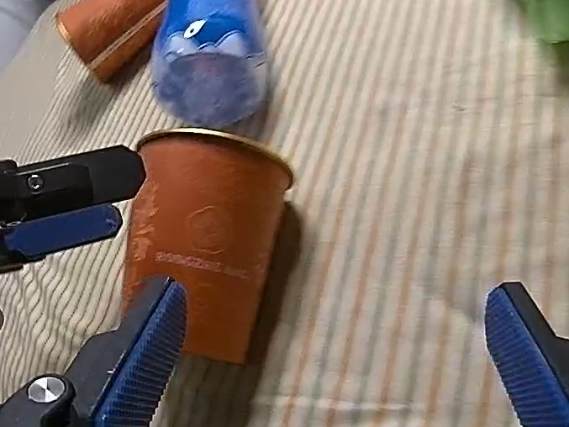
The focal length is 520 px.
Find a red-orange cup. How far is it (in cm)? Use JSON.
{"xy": [209, 204], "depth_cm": 18.7}
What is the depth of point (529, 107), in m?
0.213
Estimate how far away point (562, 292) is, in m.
0.166
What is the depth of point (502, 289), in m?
0.109
